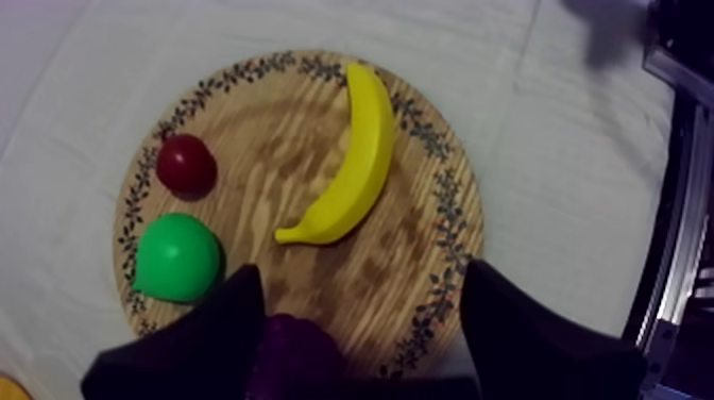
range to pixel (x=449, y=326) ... 29 cm
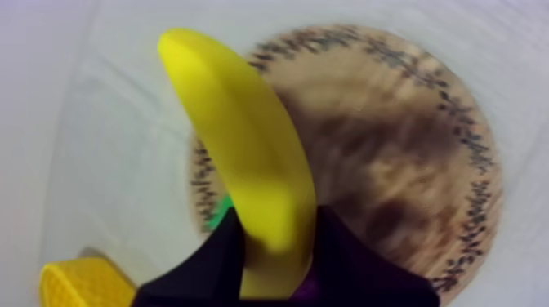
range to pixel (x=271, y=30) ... 31 cm
